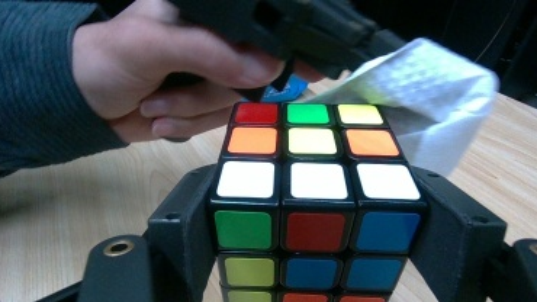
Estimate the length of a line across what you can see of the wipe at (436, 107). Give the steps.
Actual span ~ 4.5 cm
Edges: (364, 65), (475, 131)
Span in pixels = sqrt((475 - 364)**2 + (131 - 65)**2) = 129 px
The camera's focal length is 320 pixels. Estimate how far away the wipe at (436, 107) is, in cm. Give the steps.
Distance from the camera = focal length * actual span / span in pixels = 320 * 4.5 / 129 = 11.2 cm
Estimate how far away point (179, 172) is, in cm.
28.9
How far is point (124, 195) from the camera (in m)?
0.264
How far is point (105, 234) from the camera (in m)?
0.232
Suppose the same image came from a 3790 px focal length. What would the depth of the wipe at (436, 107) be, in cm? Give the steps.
Distance from the camera = focal length * actual span / span in pixels = 3790 * 4.5 / 129 = 132.2 cm
